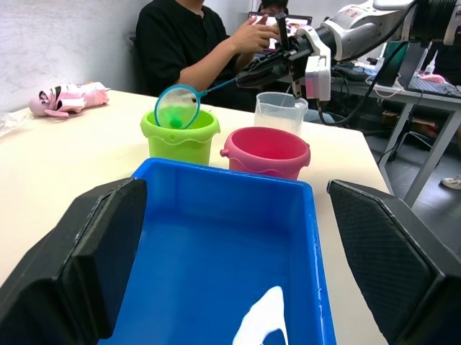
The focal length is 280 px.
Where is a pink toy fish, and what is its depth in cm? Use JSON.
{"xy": [61, 100], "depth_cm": 59.2}
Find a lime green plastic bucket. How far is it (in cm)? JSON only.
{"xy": [188, 145], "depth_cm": 37.8}
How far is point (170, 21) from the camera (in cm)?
92.9
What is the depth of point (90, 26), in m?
0.765
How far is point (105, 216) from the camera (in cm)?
6.4
